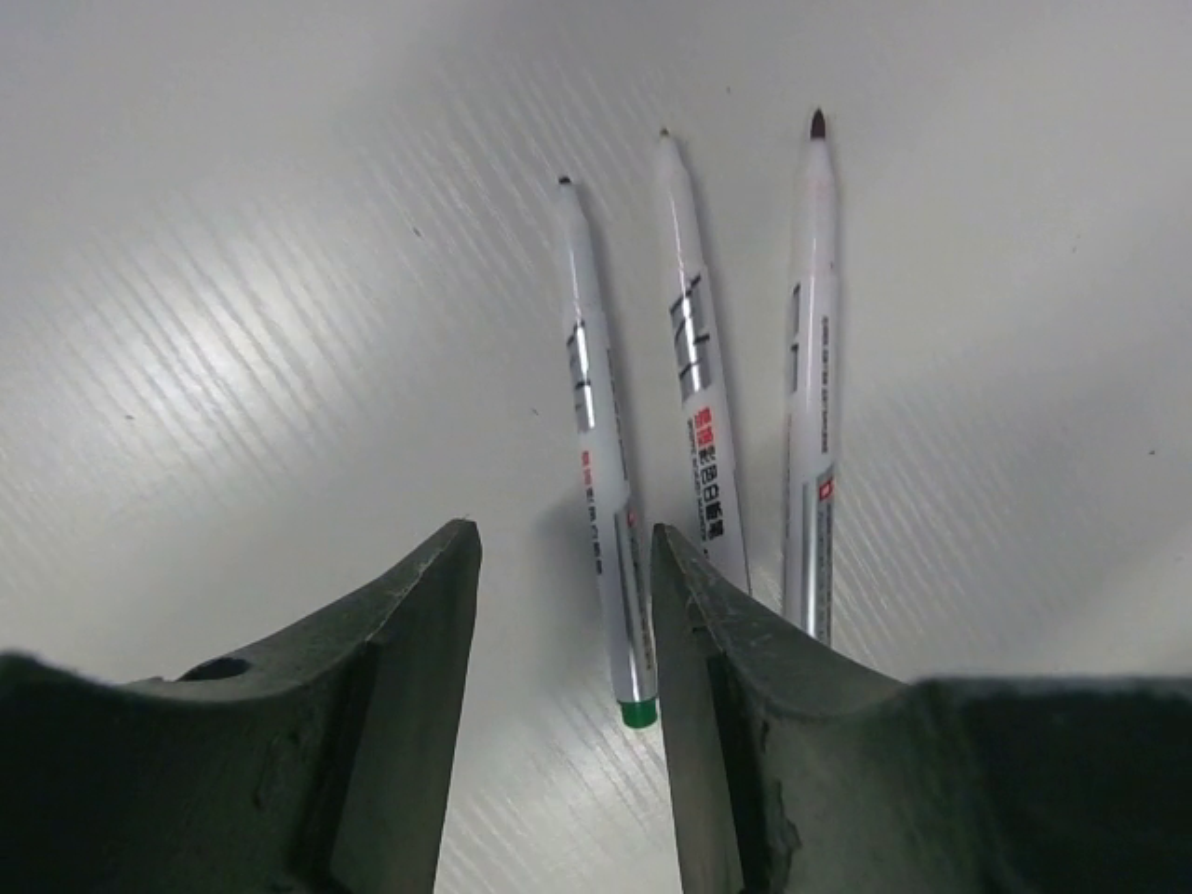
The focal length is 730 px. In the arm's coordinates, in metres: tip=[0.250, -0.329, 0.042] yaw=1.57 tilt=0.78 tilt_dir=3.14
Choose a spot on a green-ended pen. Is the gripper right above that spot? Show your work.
Green-ended pen: at (600, 468)
Going straight down, the gripper lands at: (600, 524)
Gap right in the picture ≈ 0.000 m
Gap up in the picture ≈ 0.013 m
Picture right, in the arm's axes = (cos(yaw), sin(yaw)) = (cos(1.57), sin(1.57)) = (0.001, 1.000)
Picture up, in the arm's axes = (-sin(yaw), cos(yaw)) = (-1.000, 0.001)
Move = gap right × picture right + gap up × picture up = 0.000 × (0.001, 1.000) + 0.013 × (-1.000, 0.001) = (-0.013, 0.000) m
Goal = tip + move = (0.250, -0.329) + (-0.013, 0.000) = (0.237, -0.329) m
Length of the move = √((-0.013)² + 0.000²) = 0.013 m
Lined up (within 0.02 m)? 0.013 < 0.02, so yes
